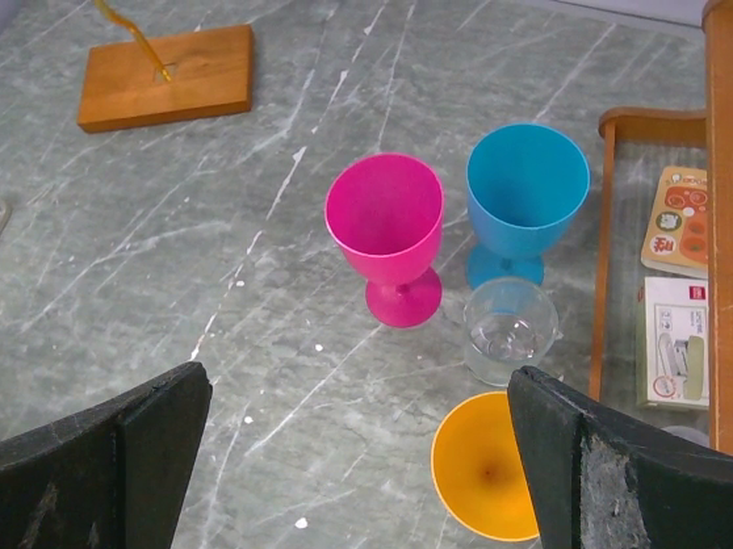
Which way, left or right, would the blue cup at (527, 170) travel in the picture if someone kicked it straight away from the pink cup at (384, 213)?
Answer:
Right
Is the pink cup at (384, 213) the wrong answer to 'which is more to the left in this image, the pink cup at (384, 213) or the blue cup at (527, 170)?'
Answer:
No
